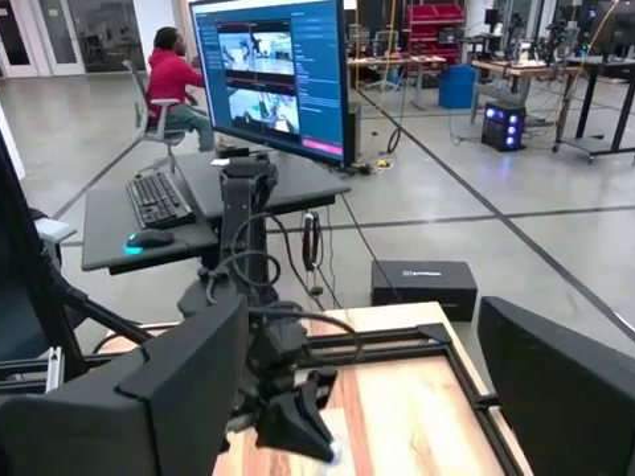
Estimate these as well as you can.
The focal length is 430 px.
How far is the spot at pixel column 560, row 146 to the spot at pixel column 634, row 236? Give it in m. 2.140 m
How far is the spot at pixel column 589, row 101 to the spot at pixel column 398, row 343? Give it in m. 5.088 m
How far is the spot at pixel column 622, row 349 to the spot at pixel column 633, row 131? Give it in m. 4.201 m
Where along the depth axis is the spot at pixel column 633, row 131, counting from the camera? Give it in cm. 508.7 cm
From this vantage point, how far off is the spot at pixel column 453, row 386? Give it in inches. 31.6 in
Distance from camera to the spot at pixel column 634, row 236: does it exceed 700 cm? no
